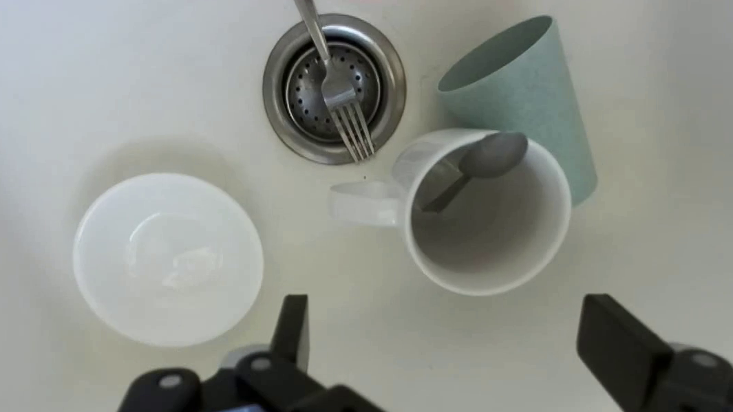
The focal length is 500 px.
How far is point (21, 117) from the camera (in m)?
0.371
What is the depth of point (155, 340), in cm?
41.3
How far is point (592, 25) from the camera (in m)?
0.425
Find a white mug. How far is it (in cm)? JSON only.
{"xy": [494, 238], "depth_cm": 36.7}
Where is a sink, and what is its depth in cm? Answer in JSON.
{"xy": [400, 358], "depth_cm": 47.5}
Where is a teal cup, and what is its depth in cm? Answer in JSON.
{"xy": [541, 114], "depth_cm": 32.5}
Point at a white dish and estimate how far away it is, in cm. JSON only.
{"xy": [168, 261], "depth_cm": 41.4}
